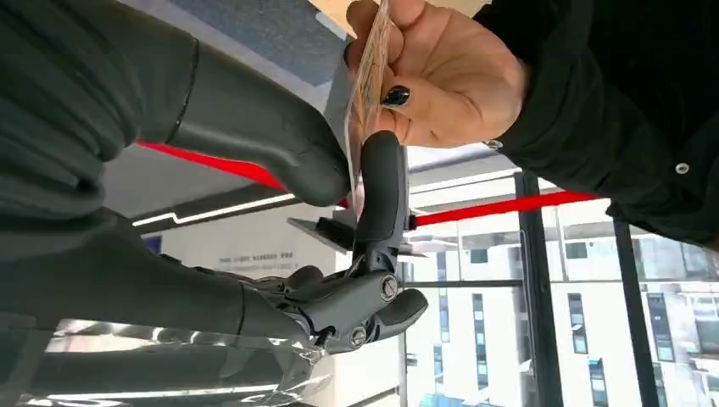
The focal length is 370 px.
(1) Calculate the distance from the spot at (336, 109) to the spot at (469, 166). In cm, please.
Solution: 238.8
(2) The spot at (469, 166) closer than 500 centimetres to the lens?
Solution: Yes
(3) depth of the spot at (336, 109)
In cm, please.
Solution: 140.8
